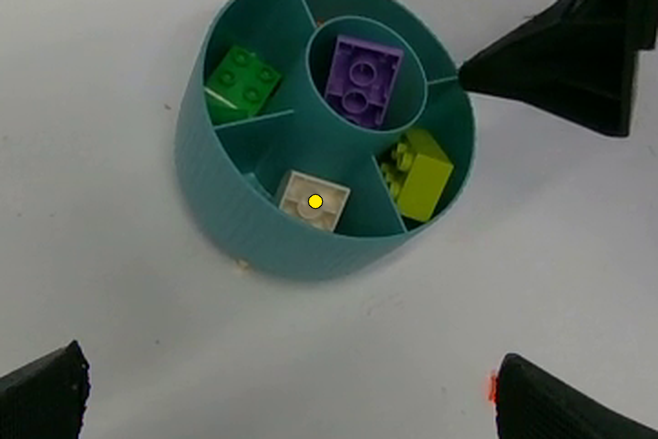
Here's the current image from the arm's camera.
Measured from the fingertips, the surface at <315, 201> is 21.9 centimeters away.
